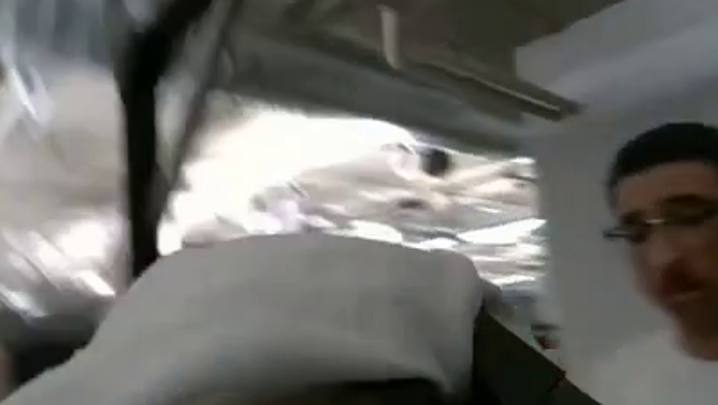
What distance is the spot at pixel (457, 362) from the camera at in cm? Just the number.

8.1

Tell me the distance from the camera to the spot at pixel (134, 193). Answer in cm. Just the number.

66.0

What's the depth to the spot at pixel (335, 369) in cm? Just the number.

8.0

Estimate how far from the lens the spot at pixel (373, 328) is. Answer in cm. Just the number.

8.5

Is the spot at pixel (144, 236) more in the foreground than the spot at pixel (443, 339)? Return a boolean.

False

